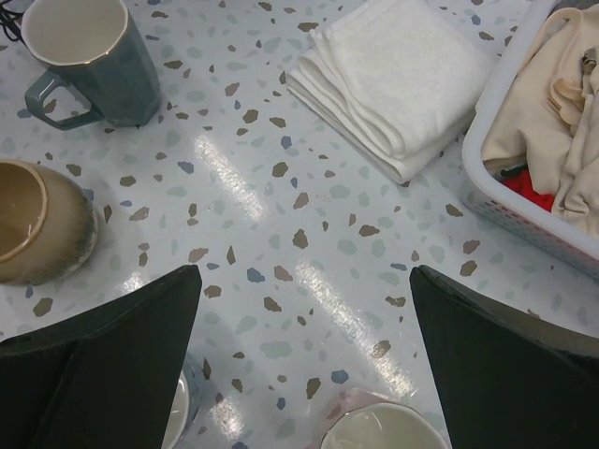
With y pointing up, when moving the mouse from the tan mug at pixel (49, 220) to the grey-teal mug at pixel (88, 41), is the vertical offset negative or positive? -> positive
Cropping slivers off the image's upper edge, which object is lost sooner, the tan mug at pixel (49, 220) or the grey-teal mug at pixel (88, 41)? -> the grey-teal mug
